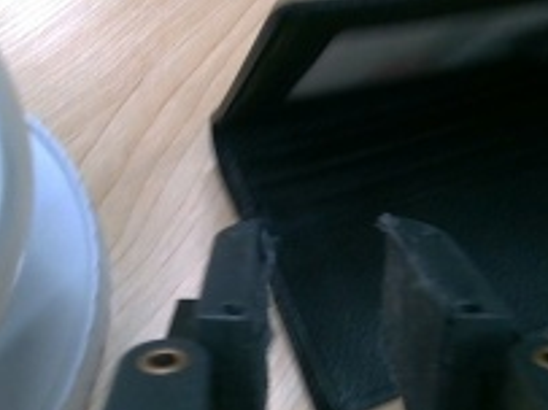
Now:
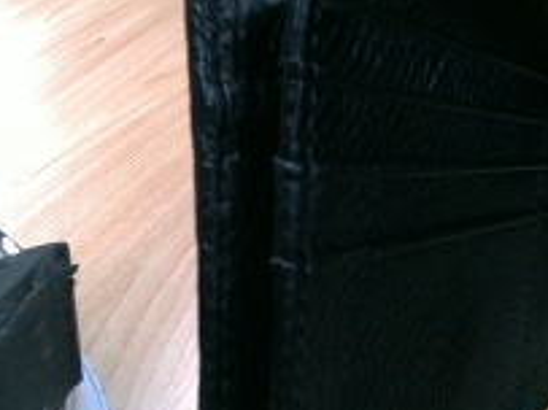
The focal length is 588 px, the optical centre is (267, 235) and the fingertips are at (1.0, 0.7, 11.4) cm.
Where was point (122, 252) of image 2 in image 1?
[132, 44]
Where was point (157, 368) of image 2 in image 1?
[167, 187]
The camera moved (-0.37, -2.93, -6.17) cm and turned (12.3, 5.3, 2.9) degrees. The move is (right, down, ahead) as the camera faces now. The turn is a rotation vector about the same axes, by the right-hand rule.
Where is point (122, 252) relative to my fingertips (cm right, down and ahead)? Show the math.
In image 1: (132, 44)
Lens distortion: small
With the camera's turn undone = (132, 44) rotated by (-12.3, -5.3, -2.9) degrees = (74, 181)
Disparity in y = 181 − 252 = -71 px
Pixels from centre = 181 − 235 = -54 px
Depth = (focal length × move down − pixels from centre × move ahead) / disparity = (588 × (-2.93) − (-54) × (-6.17)) / (-71) = (-1722.84 − 333.18) / (-71) = -2056.02 / (-71) = 29.0 cm
Right of the camera = (x − centre x) × depth / focal length = (122 − 267) × 29.0 / 588 = -7.2 cm
Down from the camera = (y − centre y) × depth / focal length = (252 − 235) × 29.0 / 588 = 0.8 cm
From the fingertips = (right, down, depth) − fingertips = (-7.2, 0.8, 29.0) − (1.0, 0.7, 11.4) = (-8.2, 0.1, 17.6) cm
Would closing now pinch that exact spot? no
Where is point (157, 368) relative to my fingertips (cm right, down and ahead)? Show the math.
In image 1: (167, 187)
Lens distortion: small
With the camera's turn undone = (167, 187) rotated by (-12.3, -5.3, -2.9) degrees = (110, 321)
Disparity in x = 110 − 157 = -47 px
Pixels from centre = 110 − 267 = -157 px
Depth = (focal length × move right − pixels from centre × move ahead) / disparity = (588 × (-0.37) − (-157) × (-6.17)) / (-47) = (-217.56 − 968.69) / (-47) = -1186.25 / (-47) = 25.2 cm
Right of the camera = (x − centre x) × depth / focal length = (157 − 267) × 25.2 / 588 = -4.7 cm
Down from the camera = (y − centre y) × depth / focal length = (368 − 235) × 25.2 / 588 = 5.7 cm
From the fingertips = (right, down, depth) − fingertips = (-4.7, 5.7, 25.2) − (1.0, 0.7, 11.4) = (-5.7, 5.0, 13.8) cm
Would closing now pinch that exact spot? no
